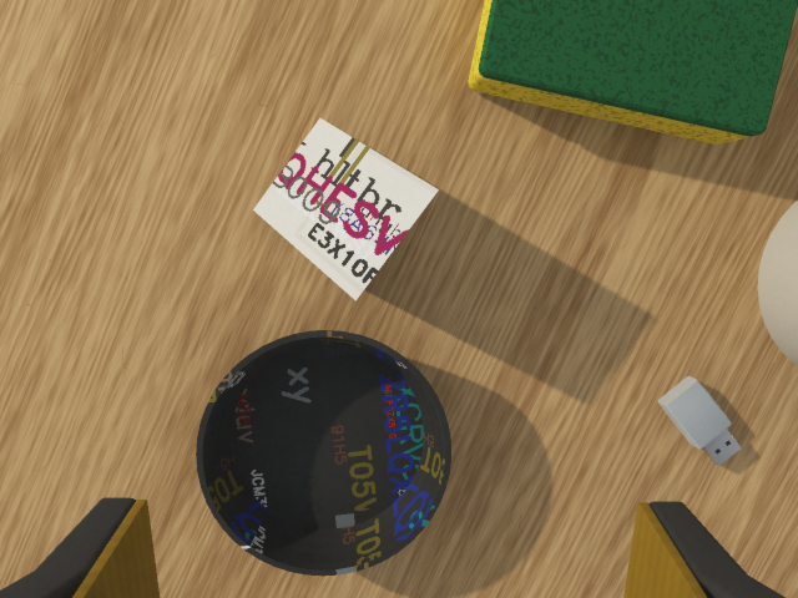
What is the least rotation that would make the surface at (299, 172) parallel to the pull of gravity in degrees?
Roughly 46°

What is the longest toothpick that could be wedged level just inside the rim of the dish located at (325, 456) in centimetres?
Roughly 8.8 centimeters

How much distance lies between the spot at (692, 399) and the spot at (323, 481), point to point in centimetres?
Roughly 15.1 centimeters

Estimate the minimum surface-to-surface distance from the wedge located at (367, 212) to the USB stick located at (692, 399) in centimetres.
Roughly 12.7 centimeters

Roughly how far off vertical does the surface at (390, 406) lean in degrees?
Roughly 90°

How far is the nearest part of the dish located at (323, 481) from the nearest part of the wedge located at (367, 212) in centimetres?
Roughly 1.5 centimeters

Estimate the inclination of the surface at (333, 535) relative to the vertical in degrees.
Roughly 25°

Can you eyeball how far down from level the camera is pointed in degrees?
Roughly 83°

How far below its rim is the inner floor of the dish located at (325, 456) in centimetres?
Roughly 2.0 centimeters

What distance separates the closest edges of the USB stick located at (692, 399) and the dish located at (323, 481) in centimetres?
Roughly 9.0 centimeters

